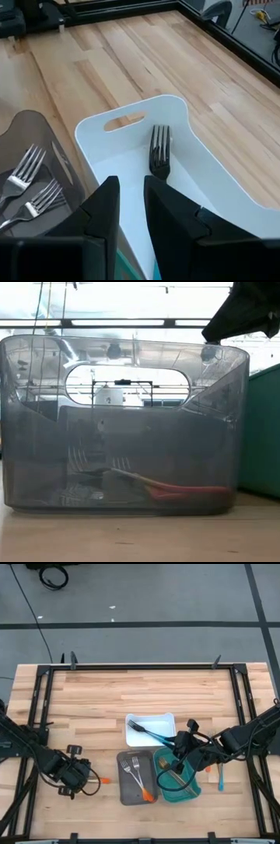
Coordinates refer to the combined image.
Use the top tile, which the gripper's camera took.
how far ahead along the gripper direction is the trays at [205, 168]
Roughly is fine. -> The trays at [205, 168] is 170 mm ahead.
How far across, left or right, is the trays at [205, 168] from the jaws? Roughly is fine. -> Close to 99 mm to the right.
